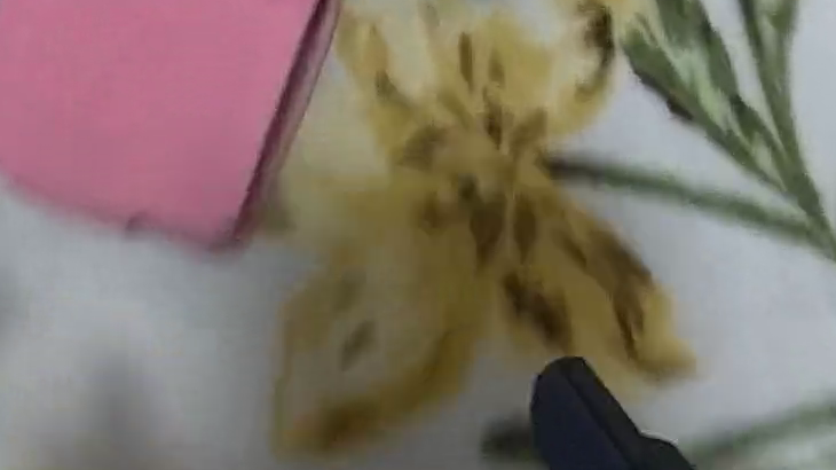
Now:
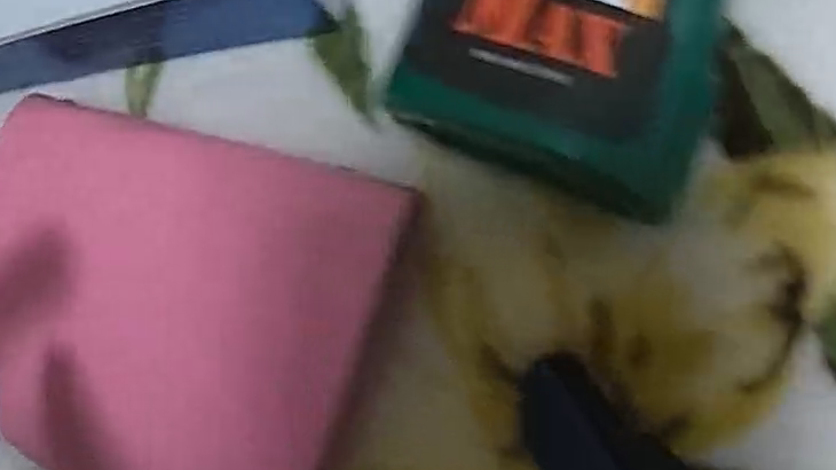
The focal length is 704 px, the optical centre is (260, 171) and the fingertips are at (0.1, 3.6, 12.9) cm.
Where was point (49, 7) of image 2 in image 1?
out of view
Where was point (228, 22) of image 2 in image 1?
out of view
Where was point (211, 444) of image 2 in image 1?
[176, 149]
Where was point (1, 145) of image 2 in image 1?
out of view
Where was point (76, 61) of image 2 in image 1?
out of view
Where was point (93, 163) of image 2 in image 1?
out of view
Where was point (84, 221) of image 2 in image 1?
[84, 14]
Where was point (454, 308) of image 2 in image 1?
[361, 52]
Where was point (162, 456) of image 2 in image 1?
[136, 167]
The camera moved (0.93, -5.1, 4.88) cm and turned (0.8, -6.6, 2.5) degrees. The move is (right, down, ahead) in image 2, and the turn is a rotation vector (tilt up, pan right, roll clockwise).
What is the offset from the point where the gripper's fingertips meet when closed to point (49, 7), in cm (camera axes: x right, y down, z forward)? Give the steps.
In image 1: out of view, so can't triangulate
Depth ≈ 14.5 cm
Right of the camera ≈ -4.6 cm
Down from the camera ≈ -3.5 cm
From the fingertips = (right, down, depth) − fingertips = (-4.6, -3.5, 14.5) − (0.1, 3.6, 12.9) = (-4.7, -7.1, 1.6) cm
Between the fingers? no
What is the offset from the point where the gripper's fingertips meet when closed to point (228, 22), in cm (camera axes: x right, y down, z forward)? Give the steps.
In image 1: out of view, so can't triangulate
Depth ≈ 13.4 cm
Right of the camera = (x − centre x) × depth / focal length = (228 − 260) × 13.4 / 704 = -0.6 cm
Down from the camera = (y − centre y) × depth / focal length = (22 − 171) × 13.4 / 704 = -2.8 cm
From the fingertips = (right, down, depth) − fingertips = (-0.6, -2.8, 13.4) − (0.1, 3.6, 12.9) = (-0.7, -6.4, 0.5) cm
Between the fingers? no
